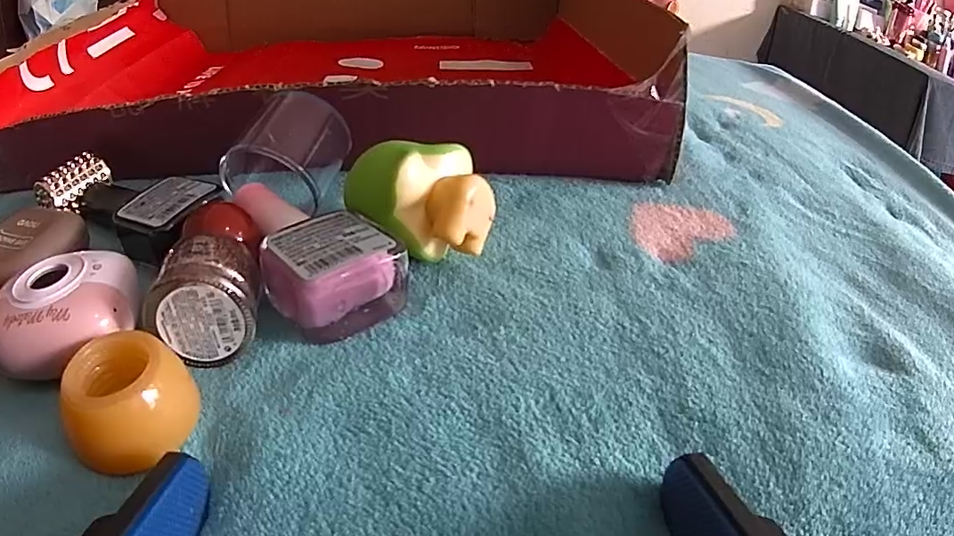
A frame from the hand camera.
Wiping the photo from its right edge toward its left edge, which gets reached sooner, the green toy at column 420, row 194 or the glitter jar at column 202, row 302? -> The green toy
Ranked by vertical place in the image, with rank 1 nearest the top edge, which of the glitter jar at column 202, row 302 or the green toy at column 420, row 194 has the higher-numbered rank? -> The glitter jar
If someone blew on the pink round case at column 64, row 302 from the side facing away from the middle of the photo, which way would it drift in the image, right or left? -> Right
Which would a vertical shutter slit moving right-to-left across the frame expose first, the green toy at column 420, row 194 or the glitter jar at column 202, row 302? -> The green toy
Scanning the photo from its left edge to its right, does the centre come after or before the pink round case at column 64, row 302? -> After
